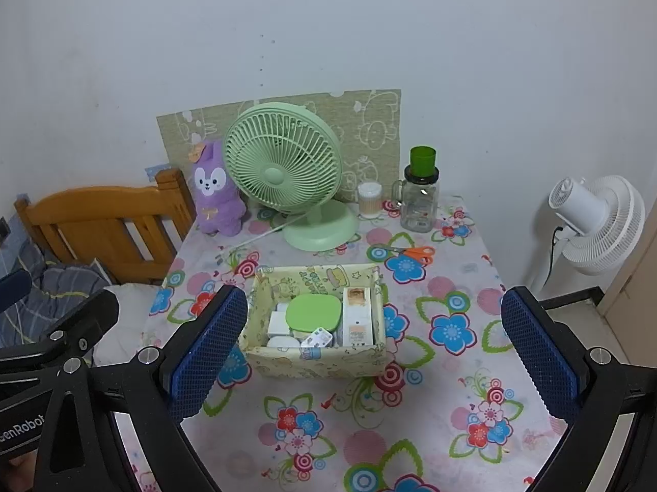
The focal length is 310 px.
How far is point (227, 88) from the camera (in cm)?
60.8
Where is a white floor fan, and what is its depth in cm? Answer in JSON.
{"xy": [598, 223], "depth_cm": 66.2}
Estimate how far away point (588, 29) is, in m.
0.57
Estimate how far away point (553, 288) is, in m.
1.19
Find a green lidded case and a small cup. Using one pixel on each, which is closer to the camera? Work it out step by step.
Green lidded case: at (312, 312), depth ≈ 46.9 cm
Small cup: at (370, 200), depth ≈ 70.7 cm
Compare the depths: 46.9 < 70.7
Closer: green lidded case
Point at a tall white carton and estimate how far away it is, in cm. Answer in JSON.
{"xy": [358, 317], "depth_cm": 44.6}
